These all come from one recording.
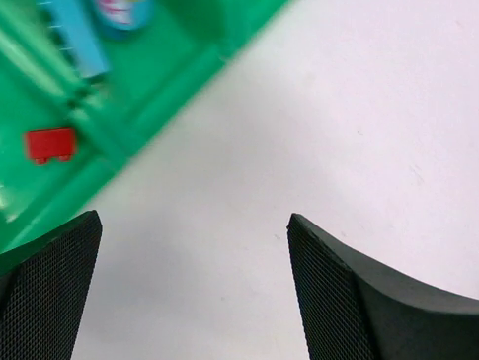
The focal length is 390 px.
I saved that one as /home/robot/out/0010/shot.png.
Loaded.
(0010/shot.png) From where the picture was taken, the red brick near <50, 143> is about 0.252 m away.
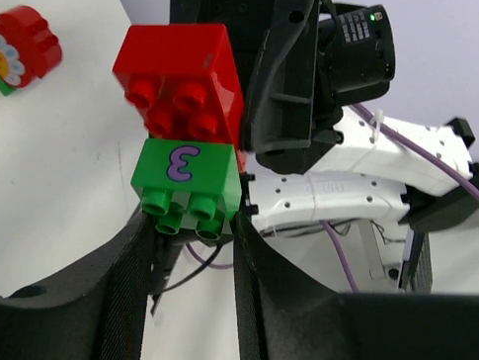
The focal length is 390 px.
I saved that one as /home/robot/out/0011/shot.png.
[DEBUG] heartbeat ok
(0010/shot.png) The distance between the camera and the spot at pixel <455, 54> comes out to 0.442 m.
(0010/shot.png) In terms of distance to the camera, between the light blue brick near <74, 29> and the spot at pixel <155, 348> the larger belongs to the spot at pixel <155, 348>.
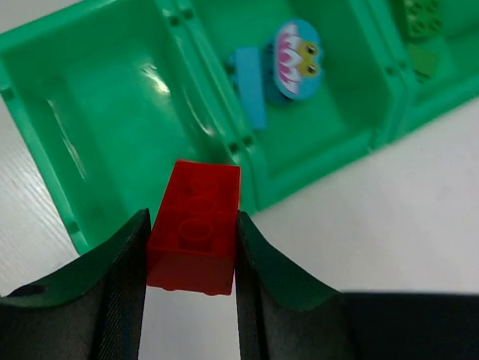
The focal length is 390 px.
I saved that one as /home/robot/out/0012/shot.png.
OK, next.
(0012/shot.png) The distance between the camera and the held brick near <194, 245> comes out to 0.130 m.
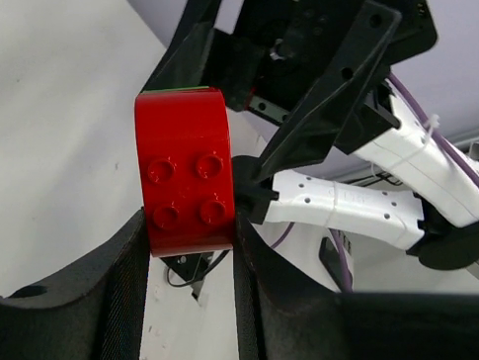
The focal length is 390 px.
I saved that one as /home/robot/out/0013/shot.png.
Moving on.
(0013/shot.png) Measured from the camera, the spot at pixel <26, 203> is 0.390 m away.
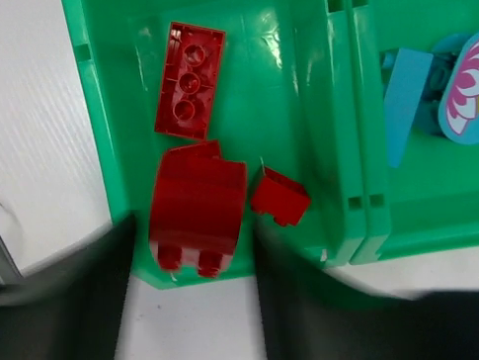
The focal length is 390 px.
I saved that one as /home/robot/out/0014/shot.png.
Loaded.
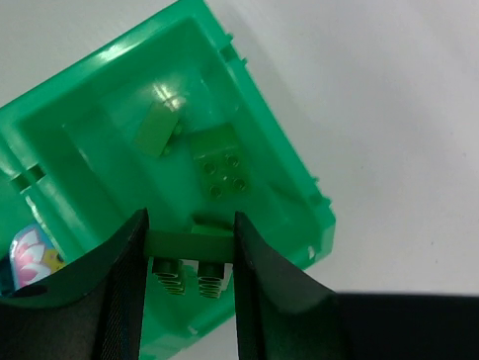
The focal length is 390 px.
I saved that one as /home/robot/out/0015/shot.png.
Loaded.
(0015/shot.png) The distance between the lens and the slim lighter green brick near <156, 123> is 0.246 m.
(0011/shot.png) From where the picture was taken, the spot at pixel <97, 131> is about 0.487 m away.
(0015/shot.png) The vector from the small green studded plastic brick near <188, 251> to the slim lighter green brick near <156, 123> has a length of 0.137 m.
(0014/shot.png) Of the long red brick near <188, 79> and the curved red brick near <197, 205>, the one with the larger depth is the long red brick.
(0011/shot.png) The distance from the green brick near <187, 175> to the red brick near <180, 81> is 0.029 m.
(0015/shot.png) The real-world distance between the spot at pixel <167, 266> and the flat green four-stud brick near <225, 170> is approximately 0.132 m.
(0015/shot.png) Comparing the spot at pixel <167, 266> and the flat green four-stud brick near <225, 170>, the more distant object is the flat green four-stud brick near <225, 170>.
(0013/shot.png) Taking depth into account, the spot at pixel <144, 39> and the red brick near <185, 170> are 0.572 m apart.
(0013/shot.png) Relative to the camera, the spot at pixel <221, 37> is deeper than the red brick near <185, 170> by 0.144 m.
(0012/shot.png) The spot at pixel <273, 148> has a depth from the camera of 0.329 m.
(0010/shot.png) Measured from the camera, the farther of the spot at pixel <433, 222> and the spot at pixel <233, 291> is the spot at pixel <433, 222>.
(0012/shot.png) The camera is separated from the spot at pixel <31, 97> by 0.251 m.
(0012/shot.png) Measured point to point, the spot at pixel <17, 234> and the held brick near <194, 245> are 0.231 m apart.
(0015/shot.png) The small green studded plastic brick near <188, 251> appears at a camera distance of 0.128 m.
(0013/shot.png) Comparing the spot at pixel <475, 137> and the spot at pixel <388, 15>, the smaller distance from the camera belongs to the spot at pixel <388, 15>.
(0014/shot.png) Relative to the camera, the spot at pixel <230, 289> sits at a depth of 0.280 m.
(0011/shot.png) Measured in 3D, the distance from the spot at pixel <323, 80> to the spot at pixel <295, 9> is 0.107 m.
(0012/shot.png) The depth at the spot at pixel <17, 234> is 0.293 m.
